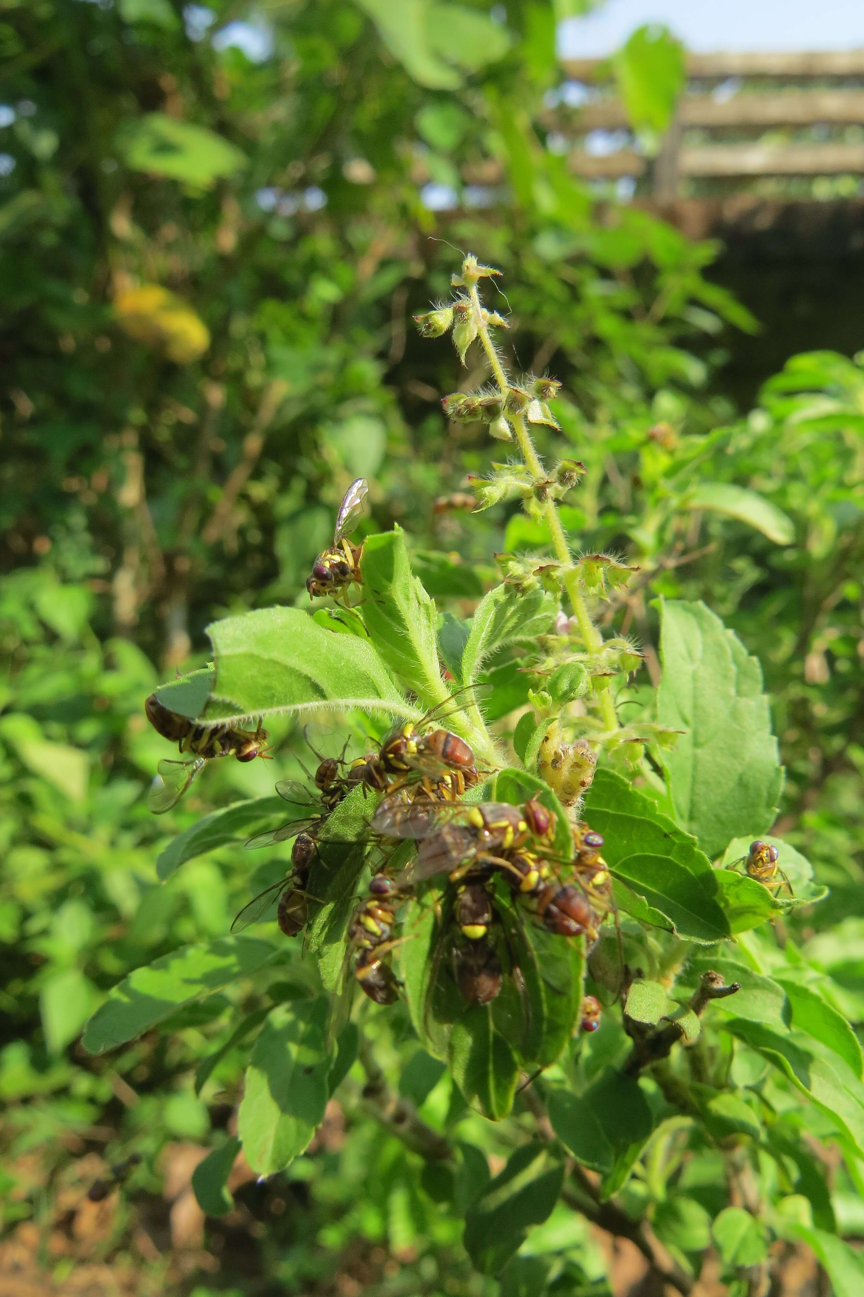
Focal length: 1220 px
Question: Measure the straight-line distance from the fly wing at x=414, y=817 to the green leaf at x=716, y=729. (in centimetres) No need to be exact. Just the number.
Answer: 3

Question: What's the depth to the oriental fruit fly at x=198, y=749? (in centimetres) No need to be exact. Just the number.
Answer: 8

